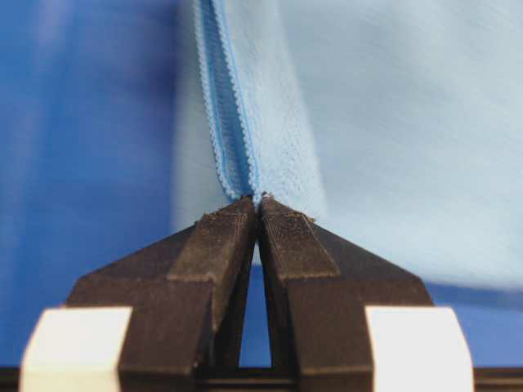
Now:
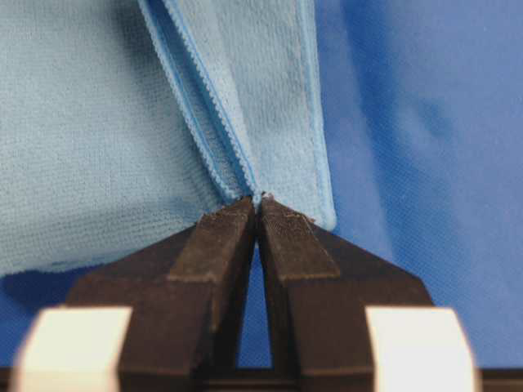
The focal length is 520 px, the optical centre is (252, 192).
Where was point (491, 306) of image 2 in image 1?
out of view
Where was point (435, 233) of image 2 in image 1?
out of view
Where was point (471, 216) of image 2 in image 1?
out of view
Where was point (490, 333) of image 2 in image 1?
out of view
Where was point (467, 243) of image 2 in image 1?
out of view
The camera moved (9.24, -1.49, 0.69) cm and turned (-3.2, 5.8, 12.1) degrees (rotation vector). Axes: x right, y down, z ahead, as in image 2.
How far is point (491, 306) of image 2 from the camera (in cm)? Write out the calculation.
Same point in image 1: out of view, so can't triangulate
Depth ≈ 19.6 cm
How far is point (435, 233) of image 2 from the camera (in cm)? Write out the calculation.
Same point in image 1: out of view, so can't triangulate
Depth ≈ 20.2 cm
